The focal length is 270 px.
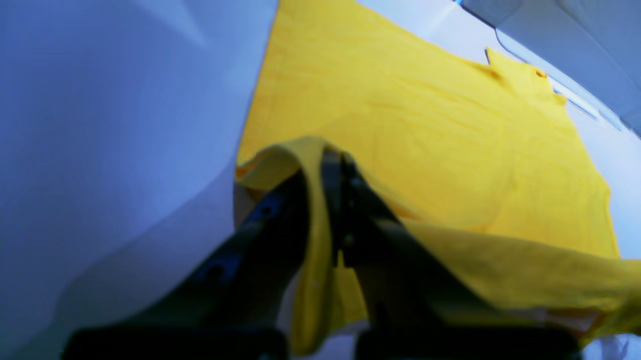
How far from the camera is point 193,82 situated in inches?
10.10

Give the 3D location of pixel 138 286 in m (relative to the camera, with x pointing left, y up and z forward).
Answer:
(0.123, -0.069, 0.178)

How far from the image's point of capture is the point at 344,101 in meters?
0.33

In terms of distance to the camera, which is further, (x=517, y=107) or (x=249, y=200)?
(x=517, y=107)

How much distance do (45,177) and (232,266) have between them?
0.21 meters

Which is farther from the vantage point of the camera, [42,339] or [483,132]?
[483,132]

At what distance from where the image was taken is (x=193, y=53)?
27.0cm

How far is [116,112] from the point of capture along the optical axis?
21.7 cm

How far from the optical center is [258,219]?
80 mm

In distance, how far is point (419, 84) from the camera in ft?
1.33

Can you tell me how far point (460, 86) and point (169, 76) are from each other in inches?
16.59

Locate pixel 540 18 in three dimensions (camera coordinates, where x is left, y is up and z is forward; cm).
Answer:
(-46.4, 35.6, 57.9)

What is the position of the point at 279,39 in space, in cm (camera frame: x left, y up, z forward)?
(5.6, 17.4, 32.9)

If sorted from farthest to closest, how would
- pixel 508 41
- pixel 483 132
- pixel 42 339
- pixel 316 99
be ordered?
pixel 508 41
pixel 483 132
pixel 316 99
pixel 42 339

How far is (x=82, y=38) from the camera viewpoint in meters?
0.23

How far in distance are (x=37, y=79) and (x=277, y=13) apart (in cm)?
25.3

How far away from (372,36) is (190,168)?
33.4 centimetres

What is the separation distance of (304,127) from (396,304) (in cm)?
24.1

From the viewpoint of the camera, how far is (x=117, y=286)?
6.84 inches

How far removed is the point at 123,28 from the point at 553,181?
1.985 ft

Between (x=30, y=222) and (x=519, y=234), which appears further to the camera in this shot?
(x=519, y=234)

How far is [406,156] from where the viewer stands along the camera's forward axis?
33.2 cm

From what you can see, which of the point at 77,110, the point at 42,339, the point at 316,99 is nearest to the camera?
the point at 42,339
